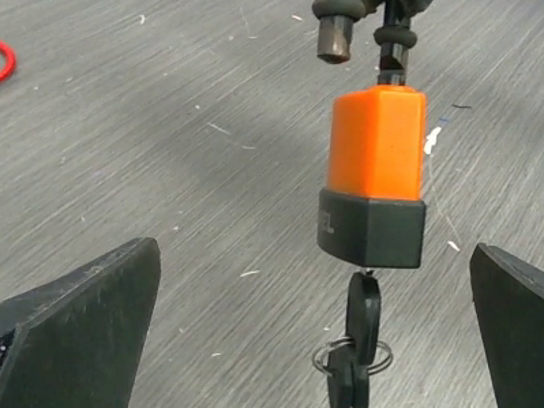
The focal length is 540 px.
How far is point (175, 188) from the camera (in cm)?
32.0
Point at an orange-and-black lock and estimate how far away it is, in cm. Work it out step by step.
Pixel: (371, 206)
Opposite edges: (369, 268), (378, 85)
Size in pixels = sqrt((378 - 369)**2 + (268 - 85)**2) = 183 px
Actual size ~ 4.1 cm
Depth = focal length * actual size / size in pixels = 540 * 4.1 / 183 = 12.1 cm
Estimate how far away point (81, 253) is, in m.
0.28
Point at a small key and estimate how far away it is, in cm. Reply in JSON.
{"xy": [341, 381], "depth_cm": 14.2}
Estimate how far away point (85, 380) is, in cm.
10.2
